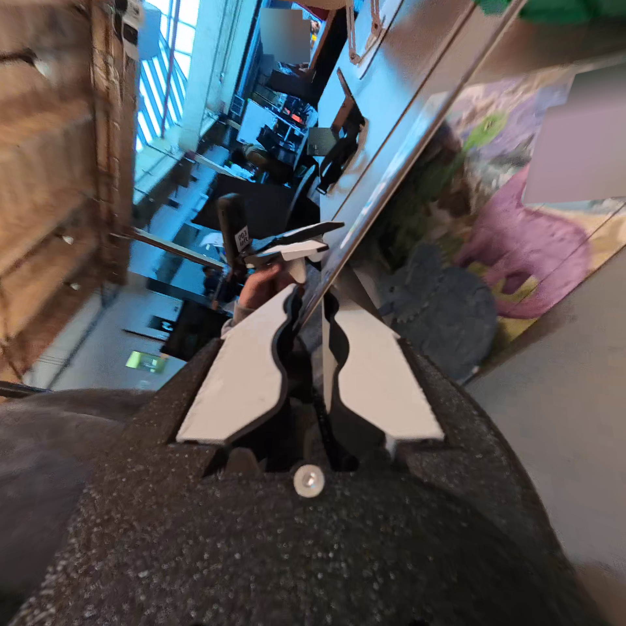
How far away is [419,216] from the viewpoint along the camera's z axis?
0.860 feet

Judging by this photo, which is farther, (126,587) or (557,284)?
(557,284)

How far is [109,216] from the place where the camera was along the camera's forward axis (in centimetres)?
487.5

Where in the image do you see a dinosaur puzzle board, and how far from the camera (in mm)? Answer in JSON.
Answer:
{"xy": [528, 250], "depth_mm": 158}

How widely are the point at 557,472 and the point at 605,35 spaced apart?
0.837ft

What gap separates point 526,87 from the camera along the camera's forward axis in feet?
0.65

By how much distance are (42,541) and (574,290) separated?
1.327 ft

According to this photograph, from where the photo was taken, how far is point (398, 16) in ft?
1.90

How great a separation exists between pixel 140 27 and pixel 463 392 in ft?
16.16

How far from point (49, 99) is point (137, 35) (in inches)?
53.58

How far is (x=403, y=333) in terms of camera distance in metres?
0.23

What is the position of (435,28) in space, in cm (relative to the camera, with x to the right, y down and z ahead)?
(18.0, -41.7, 38.4)

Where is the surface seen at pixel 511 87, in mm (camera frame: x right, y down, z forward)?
(160, -182, 212)

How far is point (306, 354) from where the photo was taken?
16.32 inches

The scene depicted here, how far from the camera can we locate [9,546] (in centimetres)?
20.3

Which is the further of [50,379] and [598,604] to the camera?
[50,379]

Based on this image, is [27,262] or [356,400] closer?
[356,400]

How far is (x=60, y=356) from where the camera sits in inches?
171.92
